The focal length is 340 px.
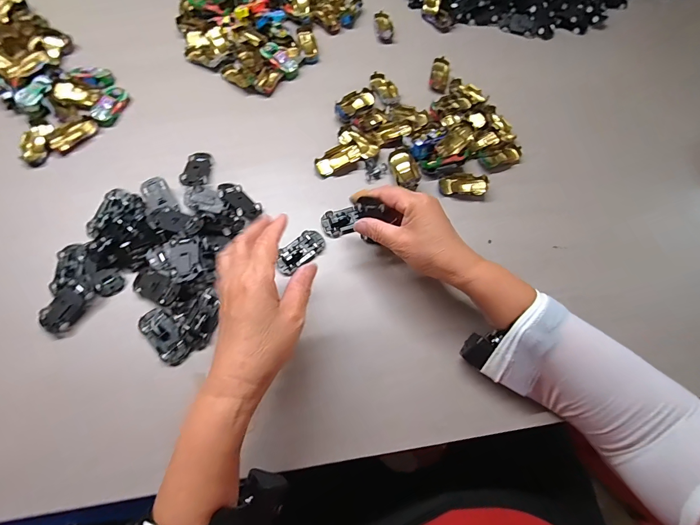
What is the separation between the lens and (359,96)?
20.18 inches

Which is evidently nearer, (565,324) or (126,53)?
(565,324)

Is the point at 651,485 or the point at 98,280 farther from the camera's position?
the point at 98,280

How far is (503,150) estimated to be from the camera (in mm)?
495

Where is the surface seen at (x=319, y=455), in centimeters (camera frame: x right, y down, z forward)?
(-3.0, 19.0, 33.9)

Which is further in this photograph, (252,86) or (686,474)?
(252,86)

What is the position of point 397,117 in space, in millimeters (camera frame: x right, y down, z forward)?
(70, -210, 500)

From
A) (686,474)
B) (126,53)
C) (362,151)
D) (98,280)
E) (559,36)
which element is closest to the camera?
(686,474)

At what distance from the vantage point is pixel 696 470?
0.26m

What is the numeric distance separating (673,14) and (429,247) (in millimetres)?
746

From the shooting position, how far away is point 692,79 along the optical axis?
0.59m

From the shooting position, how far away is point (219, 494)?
0.769ft

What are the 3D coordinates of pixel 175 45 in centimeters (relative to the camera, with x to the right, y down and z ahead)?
(-27.4, -34.3, 54.5)

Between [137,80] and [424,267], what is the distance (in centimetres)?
51.4

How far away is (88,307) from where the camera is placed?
383 millimetres

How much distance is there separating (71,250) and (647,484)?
618 millimetres

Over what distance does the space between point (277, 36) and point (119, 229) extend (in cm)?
38.6

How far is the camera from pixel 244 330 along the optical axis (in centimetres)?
25.9

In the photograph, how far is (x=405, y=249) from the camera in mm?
343

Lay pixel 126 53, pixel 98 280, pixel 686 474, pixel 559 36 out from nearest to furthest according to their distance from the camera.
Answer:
pixel 686 474 → pixel 98 280 → pixel 126 53 → pixel 559 36

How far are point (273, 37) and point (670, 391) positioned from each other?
0.66 m

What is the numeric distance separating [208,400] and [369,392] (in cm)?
18.5

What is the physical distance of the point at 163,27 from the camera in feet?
1.83
